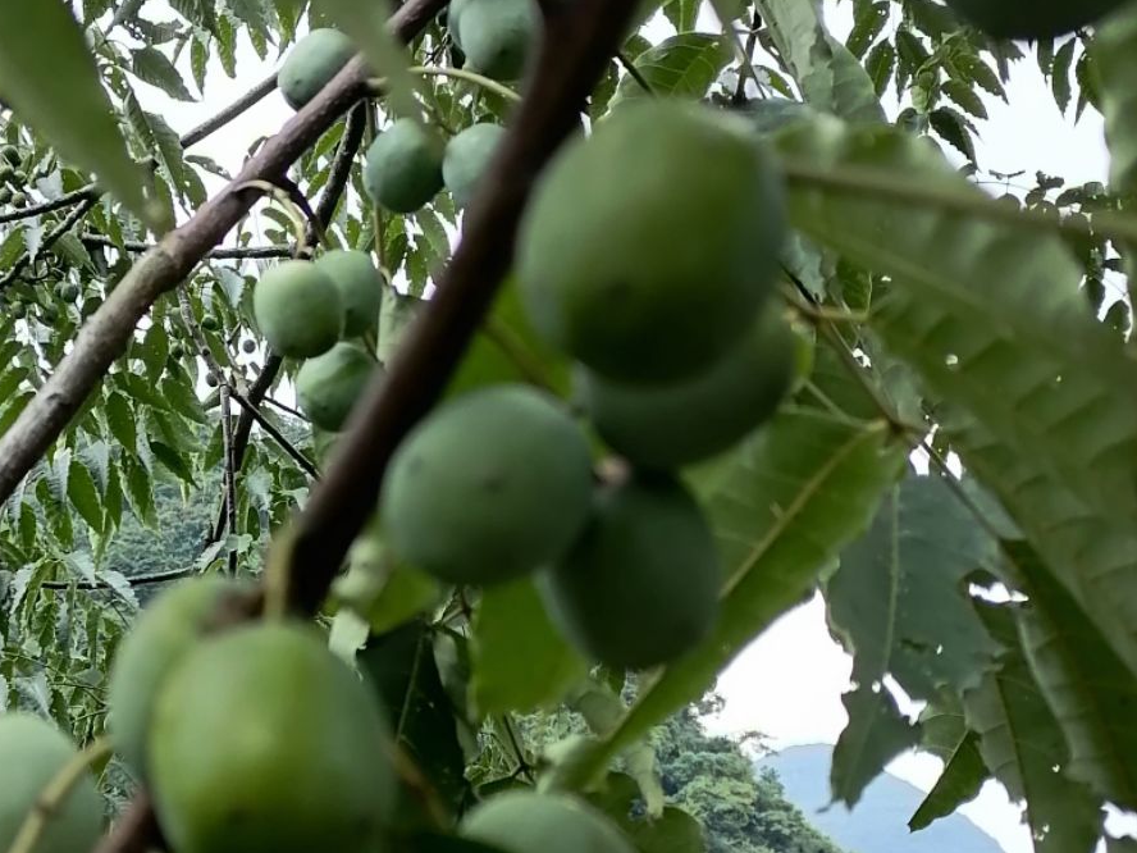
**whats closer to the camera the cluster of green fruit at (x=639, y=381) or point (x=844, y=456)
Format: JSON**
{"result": "cluster of green fruit at (x=639, y=381)"}

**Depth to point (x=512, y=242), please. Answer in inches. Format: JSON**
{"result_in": 10.0}

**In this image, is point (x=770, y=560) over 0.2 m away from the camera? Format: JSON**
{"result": true}

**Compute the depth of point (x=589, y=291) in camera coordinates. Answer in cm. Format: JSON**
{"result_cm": 24.5}

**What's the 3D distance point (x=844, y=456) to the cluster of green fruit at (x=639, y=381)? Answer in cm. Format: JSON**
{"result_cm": 12.3}

